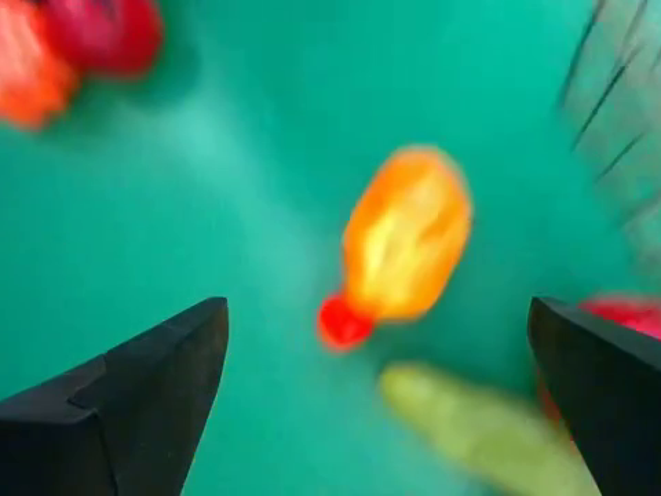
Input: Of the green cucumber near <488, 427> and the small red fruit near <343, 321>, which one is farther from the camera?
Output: The small red fruit
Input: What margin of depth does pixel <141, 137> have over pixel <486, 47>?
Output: Around 4.3 cm
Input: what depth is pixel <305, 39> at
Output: Around 30.1 cm
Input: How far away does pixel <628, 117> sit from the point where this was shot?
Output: Around 25.3 cm
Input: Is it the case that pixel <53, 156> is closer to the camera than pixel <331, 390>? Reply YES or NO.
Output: NO
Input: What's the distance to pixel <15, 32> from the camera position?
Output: Around 29.6 cm
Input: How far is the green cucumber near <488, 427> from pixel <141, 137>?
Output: Around 28.7 cm
